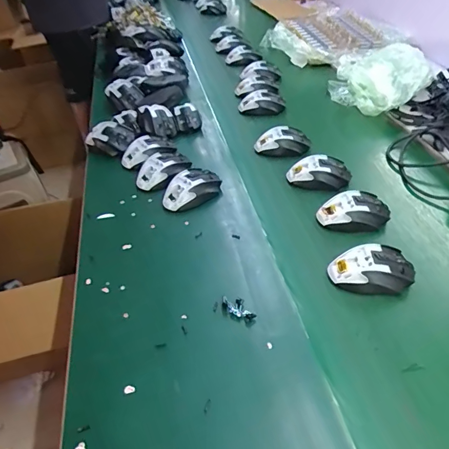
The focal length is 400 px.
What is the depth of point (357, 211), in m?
0.645
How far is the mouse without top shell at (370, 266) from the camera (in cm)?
56.8
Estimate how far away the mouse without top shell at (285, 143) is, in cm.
84.5
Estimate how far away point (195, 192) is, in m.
0.703
